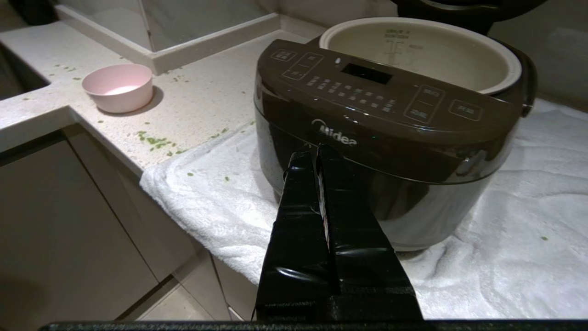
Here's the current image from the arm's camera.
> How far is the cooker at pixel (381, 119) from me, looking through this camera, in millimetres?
217 millimetres, roughly.
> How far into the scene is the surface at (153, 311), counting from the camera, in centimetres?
I'd estimate 109.0 centimetres.
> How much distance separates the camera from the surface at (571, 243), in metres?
It's about 0.364 metres away.
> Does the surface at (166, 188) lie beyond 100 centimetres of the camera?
No.
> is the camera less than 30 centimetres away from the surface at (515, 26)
No.
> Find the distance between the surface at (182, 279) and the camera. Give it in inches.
The camera is 40.0 inches from the surface at (182, 279).
